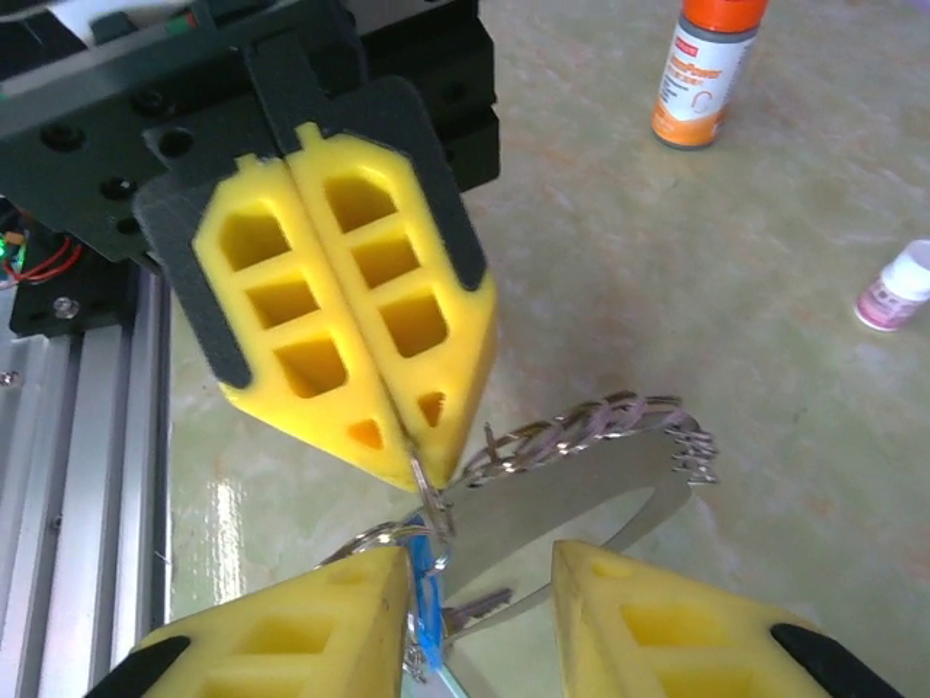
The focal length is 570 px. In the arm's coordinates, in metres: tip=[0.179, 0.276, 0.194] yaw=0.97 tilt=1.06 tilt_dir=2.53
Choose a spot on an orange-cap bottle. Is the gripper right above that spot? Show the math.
Orange-cap bottle: pixel (715, 32)
Going straight down, the gripper lands at: (475, 686)
Error right in the image ≈ 0.159 m
Error up in the image ≈ 0.349 m
Image right, in the arm's axes = (cos(yaw), sin(yaw)) = (cos(0.97), sin(0.97)) = (0.565, 0.825)
Image up, in the arm's axes = (-sin(yaw), cos(yaw)) = (-0.825, 0.565)
Move = error right * image right + error up * image up = 0.159 * (0.565, 0.825) + 0.349 * (-0.825, 0.565) = (-0.198, 0.328) m
Goal = tip + move = (0.179, 0.276) + (-0.198, 0.328) = (-0.019, 0.604) m
Length of the move = sqrt((-0.198)^2 + 0.328^2) = 0.383 m
Lined up (within 0.02 m)? 0.383 >= 0.02, so no
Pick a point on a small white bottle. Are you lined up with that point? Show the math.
Small white bottle: pixel (898, 291)
Going straight down, the gripper lands at: (475, 686)
Error right in the image ≈ 0.240 m
Error up in the image ≈ 0.184 m
Image right, in the arm's axes = (cos(yaw), sin(yaw)) = (cos(0.97), sin(0.97)) = (0.565, 0.825)
Image up, in the arm's axes = (-sin(yaw), cos(yaw)) = (-0.825, 0.565)
Move = error right * image right + error up * image up = 0.240 * (0.565, 0.825) + 0.184 * (-0.825, 0.565) = (-0.016, 0.302) m
Goal = tip + move = (0.179, 0.276) + (-0.016, 0.302) = (0.163, 0.578) m
Length of the move = sqrt((-0.016)^2 + 0.302^2) = 0.302 m
Lined up (within 0.02 m)? 0.302 >= 0.02, so no
